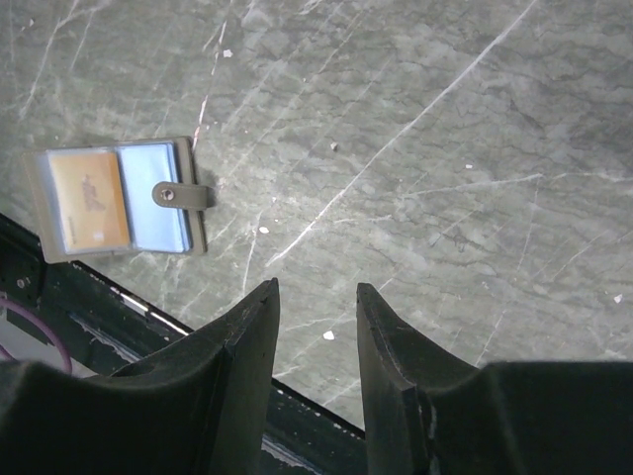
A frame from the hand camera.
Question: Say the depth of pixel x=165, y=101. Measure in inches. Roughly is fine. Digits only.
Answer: 14

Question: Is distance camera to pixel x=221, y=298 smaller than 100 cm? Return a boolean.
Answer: True

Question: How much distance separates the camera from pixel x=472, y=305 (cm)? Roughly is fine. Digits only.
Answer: 32

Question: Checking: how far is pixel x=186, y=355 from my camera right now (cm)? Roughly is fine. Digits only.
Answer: 8

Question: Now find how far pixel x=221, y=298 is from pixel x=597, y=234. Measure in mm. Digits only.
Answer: 310

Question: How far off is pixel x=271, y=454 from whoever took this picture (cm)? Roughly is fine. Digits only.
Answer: 43

